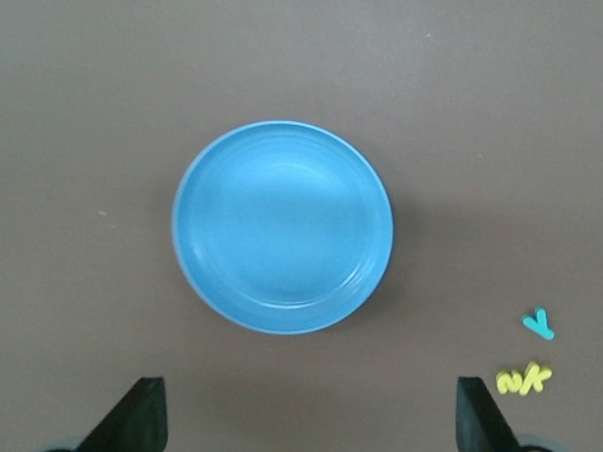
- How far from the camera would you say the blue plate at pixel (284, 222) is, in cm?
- The depth is 46.3 cm.
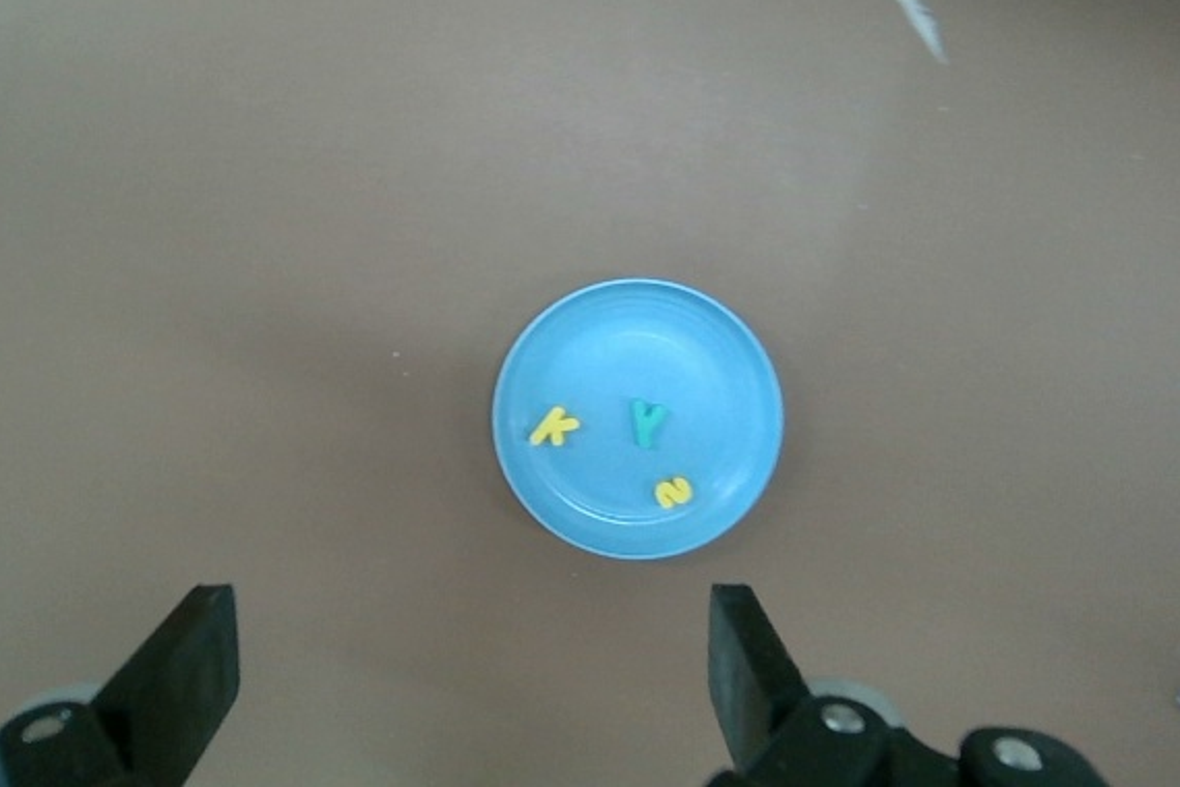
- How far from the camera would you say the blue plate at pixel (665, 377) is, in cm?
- The depth is 56.9 cm.
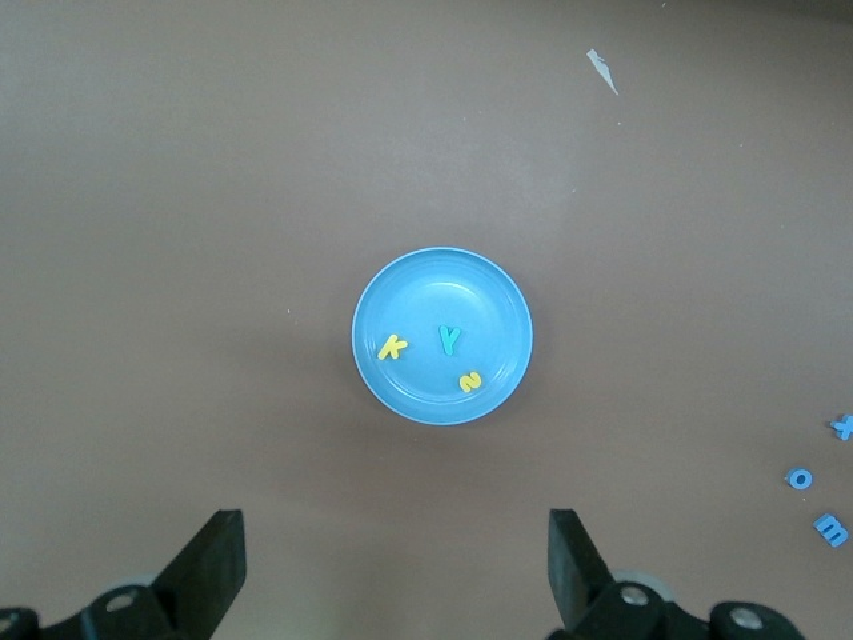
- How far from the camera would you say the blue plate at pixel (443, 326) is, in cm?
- The depth is 58.4 cm.
